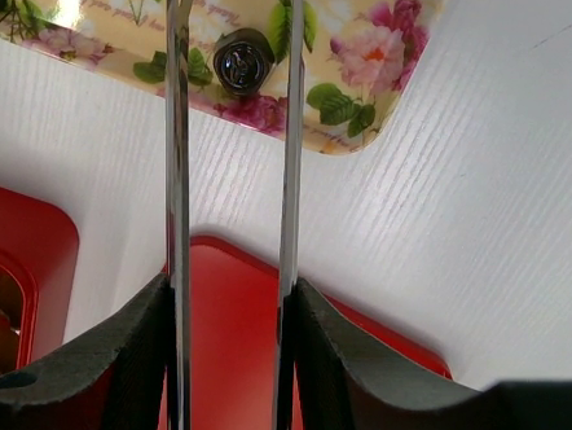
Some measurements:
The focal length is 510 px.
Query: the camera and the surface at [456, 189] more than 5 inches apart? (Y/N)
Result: Y
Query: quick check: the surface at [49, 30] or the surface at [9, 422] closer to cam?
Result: The surface at [9, 422]
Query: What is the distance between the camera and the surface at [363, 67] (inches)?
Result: 9.2 inches
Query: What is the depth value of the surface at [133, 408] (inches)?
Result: 3.4 inches
